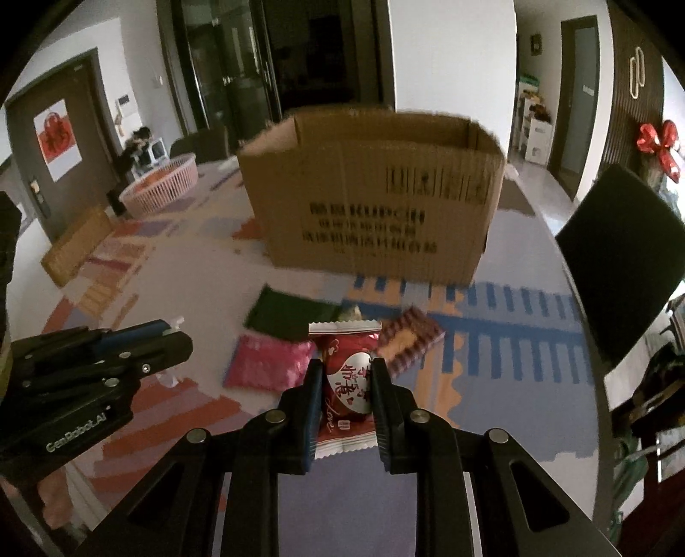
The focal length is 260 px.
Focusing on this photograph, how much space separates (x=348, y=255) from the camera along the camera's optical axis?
0.270 metres

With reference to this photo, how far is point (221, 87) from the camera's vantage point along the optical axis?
1253mm

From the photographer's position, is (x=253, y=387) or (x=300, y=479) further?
(x=253, y=387)

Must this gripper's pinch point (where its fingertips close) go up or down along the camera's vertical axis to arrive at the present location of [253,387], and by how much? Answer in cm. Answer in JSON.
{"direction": "down", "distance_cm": 4.3}

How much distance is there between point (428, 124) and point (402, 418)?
315 mm

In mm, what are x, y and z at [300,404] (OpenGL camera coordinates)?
(-15, -37, -83)

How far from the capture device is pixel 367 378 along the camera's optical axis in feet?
0.349

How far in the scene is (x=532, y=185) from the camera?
201.7 centimetres

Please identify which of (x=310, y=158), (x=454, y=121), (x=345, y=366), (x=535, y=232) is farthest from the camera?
(x=535, y=232)

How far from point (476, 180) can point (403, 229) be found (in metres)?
0.080

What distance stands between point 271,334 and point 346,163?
0.550 ft

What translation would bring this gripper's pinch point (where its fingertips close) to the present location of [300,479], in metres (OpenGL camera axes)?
(-0.035, -0.102, -0.030)

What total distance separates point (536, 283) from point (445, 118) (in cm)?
22.6

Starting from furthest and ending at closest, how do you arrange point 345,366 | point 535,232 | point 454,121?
1. point 535,232
2. point 454,121
3. point 345,366

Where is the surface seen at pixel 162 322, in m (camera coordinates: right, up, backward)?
(-0.125, -0.020, -0.148)

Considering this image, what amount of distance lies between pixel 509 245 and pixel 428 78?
1145 mm

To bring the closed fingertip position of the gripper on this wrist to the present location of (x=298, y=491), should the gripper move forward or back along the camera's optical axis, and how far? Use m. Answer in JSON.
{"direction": "forward", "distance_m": 0.024}

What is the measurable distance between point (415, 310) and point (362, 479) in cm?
15.6

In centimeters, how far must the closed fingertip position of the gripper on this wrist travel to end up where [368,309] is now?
13.6

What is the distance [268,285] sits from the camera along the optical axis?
0.274 metres

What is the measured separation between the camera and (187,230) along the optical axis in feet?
1.379

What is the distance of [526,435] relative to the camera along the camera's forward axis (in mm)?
156

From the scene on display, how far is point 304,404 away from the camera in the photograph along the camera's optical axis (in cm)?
8.3

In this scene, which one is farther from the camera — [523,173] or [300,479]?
[523,173]

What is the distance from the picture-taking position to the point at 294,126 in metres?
0.294

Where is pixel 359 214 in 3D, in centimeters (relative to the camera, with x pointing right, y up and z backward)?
(1.2, 7.0, -22.5)

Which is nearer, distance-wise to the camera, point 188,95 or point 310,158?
point 310,158
